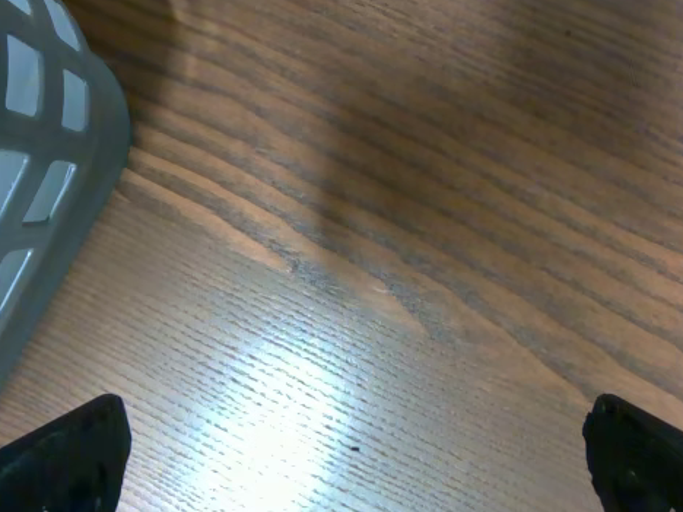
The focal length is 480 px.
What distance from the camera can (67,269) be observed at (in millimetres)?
206

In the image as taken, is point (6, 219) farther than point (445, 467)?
No

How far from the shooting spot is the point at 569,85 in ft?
0.589

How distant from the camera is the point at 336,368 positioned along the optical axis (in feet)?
0.645

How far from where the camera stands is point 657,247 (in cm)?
17.9

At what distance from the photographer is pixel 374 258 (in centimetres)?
19.2

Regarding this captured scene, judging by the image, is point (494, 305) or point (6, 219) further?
point (494, 305)

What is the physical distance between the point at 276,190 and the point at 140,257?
6.6 centimetres

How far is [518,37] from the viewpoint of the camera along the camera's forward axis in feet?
0.593

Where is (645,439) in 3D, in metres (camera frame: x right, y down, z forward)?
(0.049, 0.030, 0.075)

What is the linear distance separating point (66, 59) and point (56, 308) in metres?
0.115

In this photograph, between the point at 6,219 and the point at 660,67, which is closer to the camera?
the point at 6,219

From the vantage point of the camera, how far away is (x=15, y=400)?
215 millimetres

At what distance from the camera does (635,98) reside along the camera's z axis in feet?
0.580

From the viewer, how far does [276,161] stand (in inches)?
7.67

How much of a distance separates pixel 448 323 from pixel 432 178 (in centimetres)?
5.8

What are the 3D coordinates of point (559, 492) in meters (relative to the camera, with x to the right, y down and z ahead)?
(0.089, 0.096, 0.188)

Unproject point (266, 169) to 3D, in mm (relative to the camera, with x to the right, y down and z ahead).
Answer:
(-31, -35, 196)

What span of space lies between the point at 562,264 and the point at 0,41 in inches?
7.50

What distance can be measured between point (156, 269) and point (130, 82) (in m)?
0.079

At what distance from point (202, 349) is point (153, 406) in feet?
0.112
